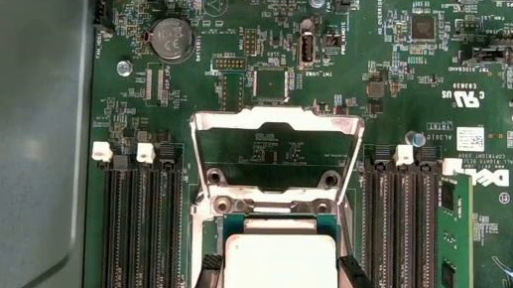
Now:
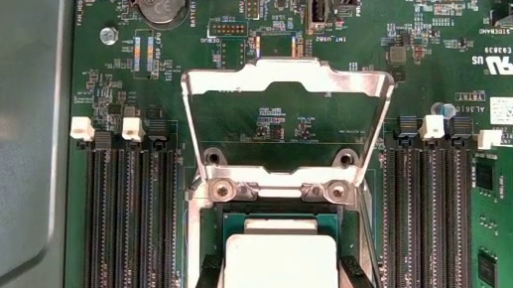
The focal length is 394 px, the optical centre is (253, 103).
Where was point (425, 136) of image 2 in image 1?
[397, 162]
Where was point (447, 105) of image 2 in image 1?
[418, 135]
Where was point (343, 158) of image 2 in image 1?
[328, 178]
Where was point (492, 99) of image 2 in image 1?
[459, 129]
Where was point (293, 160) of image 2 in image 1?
[284, 180]
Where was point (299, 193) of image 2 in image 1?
[288, 209]
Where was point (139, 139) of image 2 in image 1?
[151, 161]
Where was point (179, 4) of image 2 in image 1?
[186, 42]
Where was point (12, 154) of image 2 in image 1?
[44, 175]
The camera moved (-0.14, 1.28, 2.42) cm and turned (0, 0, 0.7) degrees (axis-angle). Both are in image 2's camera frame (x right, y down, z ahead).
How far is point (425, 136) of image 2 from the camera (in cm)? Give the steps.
Same point in image 1: (397, 162)
Lens distortion: small
Without the rotation = (397, 162) rotated by (0, 0, -0.7) degrees = (398, 160)
Shift in x = 398 - 425 = -27 px
Pixels from centre = 398 - 253 = 145 px
Depth = (focal length * move right - pixels from centre * move ahead) / shift = (394 * (-0.14) - 145 * 2.42) / (-27) = (-55.16 - 350.9) / (-27) = -406.06 / (-27) = 15.0 cm
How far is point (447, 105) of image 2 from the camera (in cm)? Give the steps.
Same point in image 1: (418, 135)
Lens distortion: small
Without the rotation = (418, 135) rotated by (0, 0, -0.7) degrees = (418, 133)
Shift in x = 418 - 447 = -29 px
Pixels from centre = 418 - 253 = 165 px
Depth = (focal length * move right - pixels from centre * move ahead) / shift = (394 * (-0.14) - 165 * 2.42) / (-29) = (-55.16 - 399.3) / (-29) = -454.46 / (-29) = 15.7 cm
